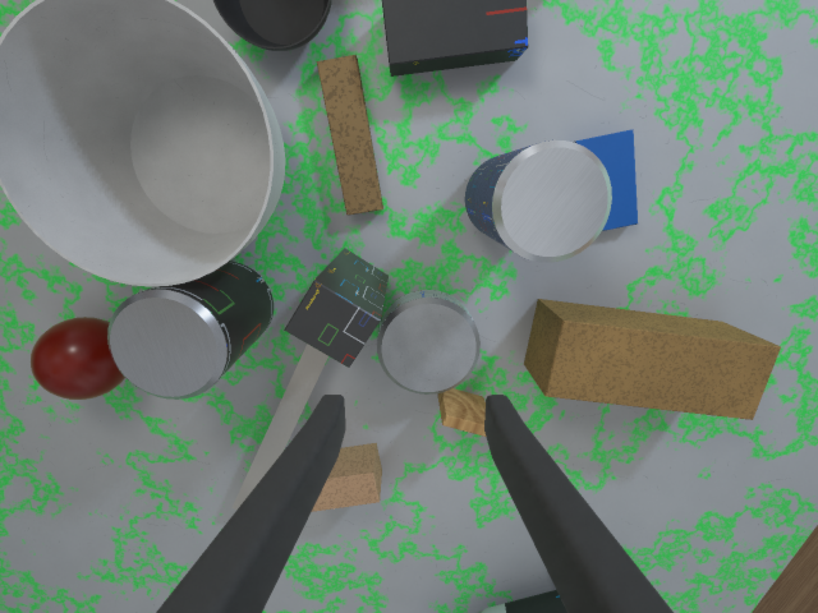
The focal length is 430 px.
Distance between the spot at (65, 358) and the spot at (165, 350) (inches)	5 inches
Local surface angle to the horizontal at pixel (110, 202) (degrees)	76 deg
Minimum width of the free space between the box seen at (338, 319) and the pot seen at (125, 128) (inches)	2 inches
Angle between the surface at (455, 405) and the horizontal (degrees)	90 deg
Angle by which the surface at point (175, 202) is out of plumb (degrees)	90 deg
